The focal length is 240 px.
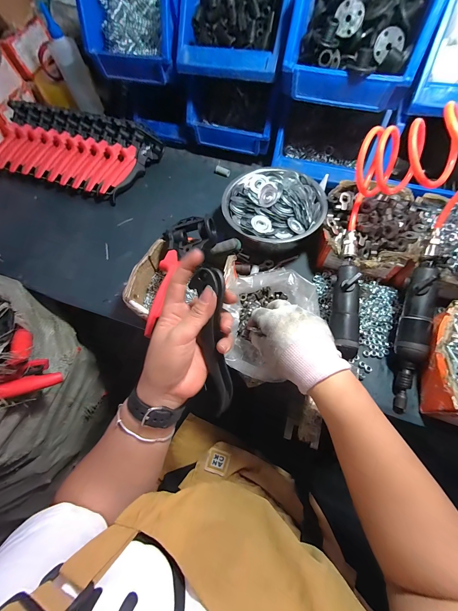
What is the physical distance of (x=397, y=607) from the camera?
222 millimetres

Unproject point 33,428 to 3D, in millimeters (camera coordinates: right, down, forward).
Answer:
(-333, 209, 420)

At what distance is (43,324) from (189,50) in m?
0.581

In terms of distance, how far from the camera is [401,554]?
220 mm

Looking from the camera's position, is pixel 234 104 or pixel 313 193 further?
pixel 234 104

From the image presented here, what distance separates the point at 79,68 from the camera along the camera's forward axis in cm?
58.6

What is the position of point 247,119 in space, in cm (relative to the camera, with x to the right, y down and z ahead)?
(4.5, -43.7, 57.7)

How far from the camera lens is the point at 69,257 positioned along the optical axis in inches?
20.09

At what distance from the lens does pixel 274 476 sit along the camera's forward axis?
383 millimetres

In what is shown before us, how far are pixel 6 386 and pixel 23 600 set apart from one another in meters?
0.250

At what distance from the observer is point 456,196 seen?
0.352 m

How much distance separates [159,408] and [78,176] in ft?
1.912

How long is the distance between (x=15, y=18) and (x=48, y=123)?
9.58 inches

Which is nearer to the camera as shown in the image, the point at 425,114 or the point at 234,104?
the point at 425,114

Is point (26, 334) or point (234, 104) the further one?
point (234, 104)

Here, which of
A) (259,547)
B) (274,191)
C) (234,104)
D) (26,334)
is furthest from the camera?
(234,104)

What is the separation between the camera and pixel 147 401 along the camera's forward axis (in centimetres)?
24.7

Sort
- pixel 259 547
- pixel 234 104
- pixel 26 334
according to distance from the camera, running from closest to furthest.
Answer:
pixel 259 547 → pixel 26 334 → pixel 234 104

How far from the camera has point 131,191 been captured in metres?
0.575

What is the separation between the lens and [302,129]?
0.539 m

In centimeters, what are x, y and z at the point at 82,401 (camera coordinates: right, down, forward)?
(-31.6, 20.7, 53.0)

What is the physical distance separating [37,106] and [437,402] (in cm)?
102.2

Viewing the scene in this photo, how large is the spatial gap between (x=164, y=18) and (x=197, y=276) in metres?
0.521
